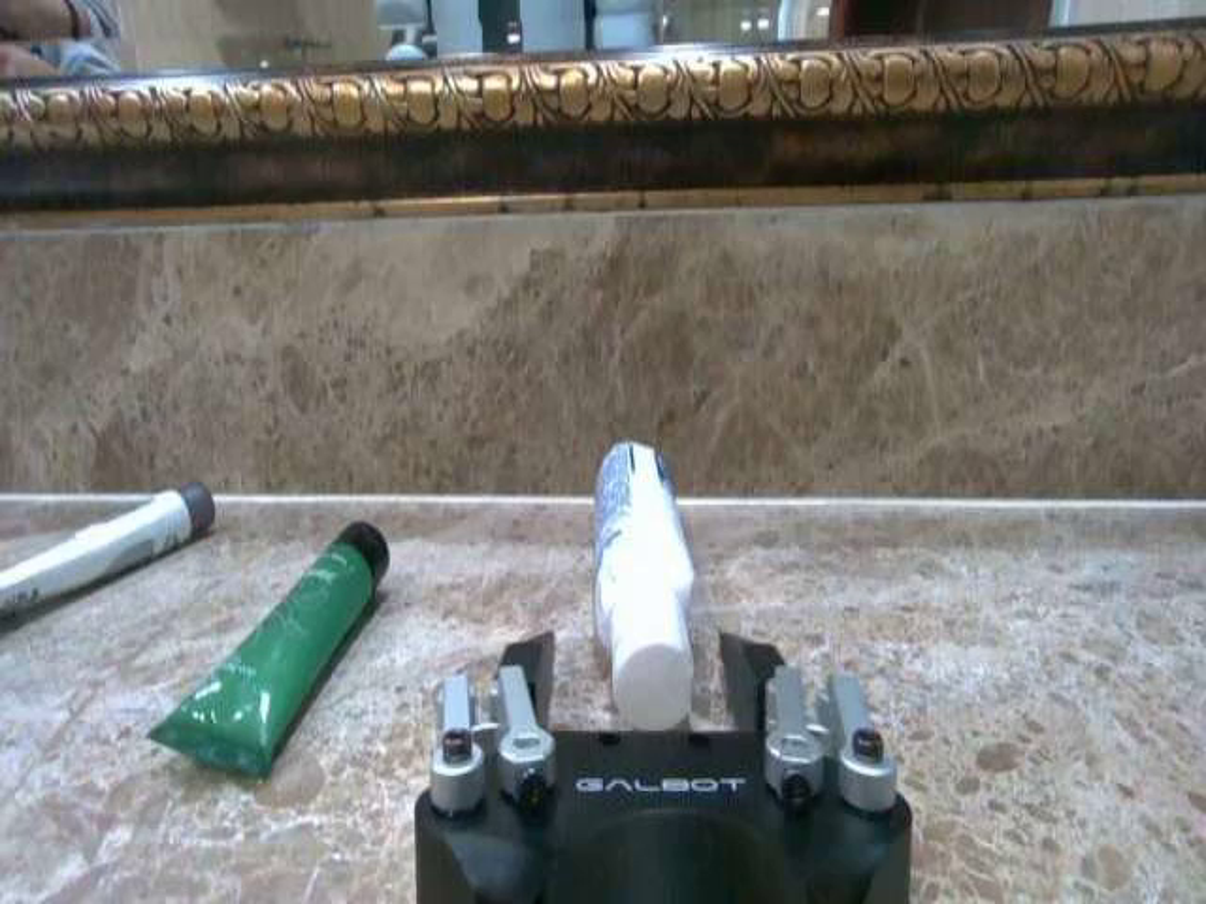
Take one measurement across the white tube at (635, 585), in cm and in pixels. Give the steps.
True size ≈ 3.5 cm
Edges: (594, 585), (692, 586)
Apparent size = √((692 − 594)² + (586 − 585)²) = 98 px
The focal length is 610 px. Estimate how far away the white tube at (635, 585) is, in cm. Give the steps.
Depth = focal length × true size / apparent size = 610 × 3.5 / 98 = 21.8 cm
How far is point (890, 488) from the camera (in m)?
0.342
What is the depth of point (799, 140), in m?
0.304
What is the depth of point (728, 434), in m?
0.344
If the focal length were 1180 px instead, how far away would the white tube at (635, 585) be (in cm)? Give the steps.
Depth = focal length × true size / apparent size = 1180 × 3.5 / 98 = 42.1 cm
